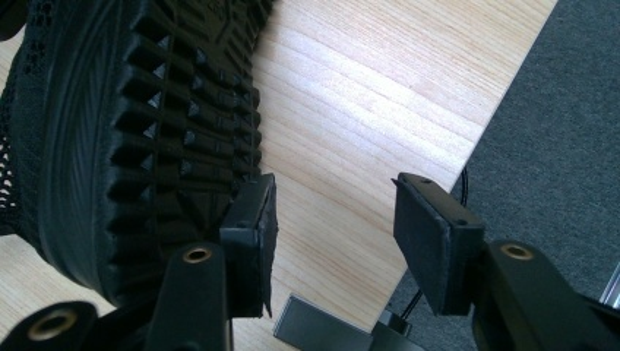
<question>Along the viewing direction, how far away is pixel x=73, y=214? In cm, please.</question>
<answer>8.8 cm</answer>
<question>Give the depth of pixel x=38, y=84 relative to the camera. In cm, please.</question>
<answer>10.0 cm</answer>
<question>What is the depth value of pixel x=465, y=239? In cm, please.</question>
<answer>7.0 cm</answer>
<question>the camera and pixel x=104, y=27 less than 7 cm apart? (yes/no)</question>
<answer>no</answer>
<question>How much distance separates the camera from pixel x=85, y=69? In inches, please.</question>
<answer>3.6 in</answer>
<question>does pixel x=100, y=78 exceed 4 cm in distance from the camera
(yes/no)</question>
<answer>yes</answer>
